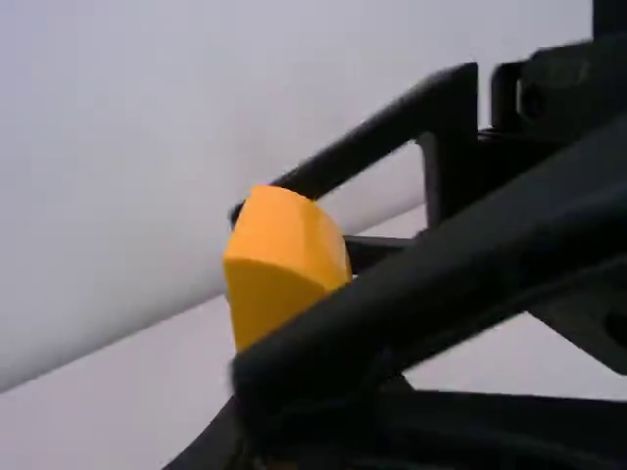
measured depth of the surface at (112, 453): 0.321 meters
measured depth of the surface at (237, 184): 0.432 meters
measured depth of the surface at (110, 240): 0.382 meters
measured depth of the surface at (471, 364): 0.377 meters
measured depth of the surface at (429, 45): 0.490 meters
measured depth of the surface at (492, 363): 0.378 meters
